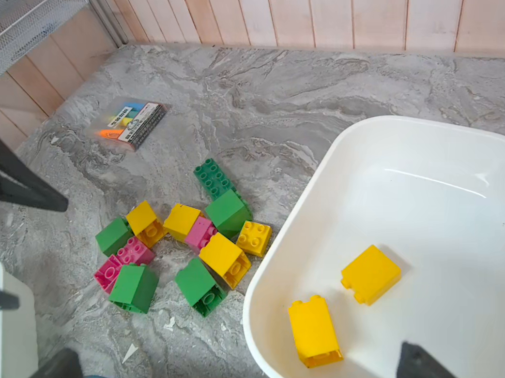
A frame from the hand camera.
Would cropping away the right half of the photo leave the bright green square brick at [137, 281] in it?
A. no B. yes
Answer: B.
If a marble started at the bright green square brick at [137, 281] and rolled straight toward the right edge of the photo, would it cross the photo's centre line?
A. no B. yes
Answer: B.
